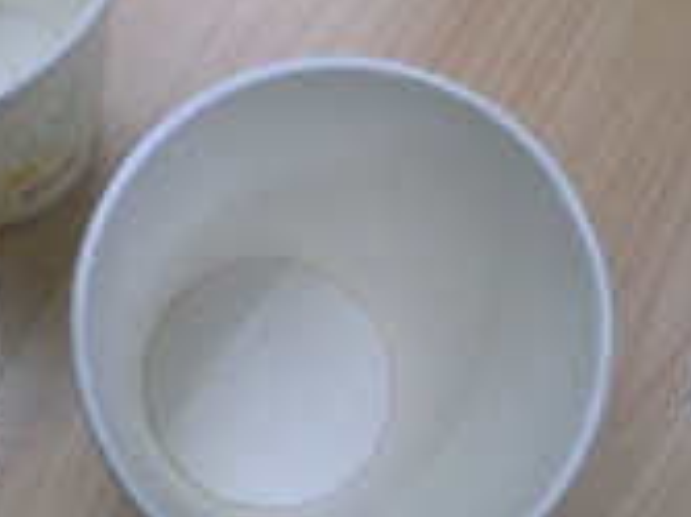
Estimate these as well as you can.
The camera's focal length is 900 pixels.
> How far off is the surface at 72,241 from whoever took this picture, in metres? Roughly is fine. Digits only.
0.19
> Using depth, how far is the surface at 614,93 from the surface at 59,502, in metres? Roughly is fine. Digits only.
0.16
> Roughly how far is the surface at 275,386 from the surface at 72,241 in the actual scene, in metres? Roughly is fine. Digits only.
0.05
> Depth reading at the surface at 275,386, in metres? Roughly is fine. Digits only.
0.19
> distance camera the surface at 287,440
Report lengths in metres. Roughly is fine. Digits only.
0.19
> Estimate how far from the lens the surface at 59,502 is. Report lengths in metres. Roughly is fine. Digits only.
0.18
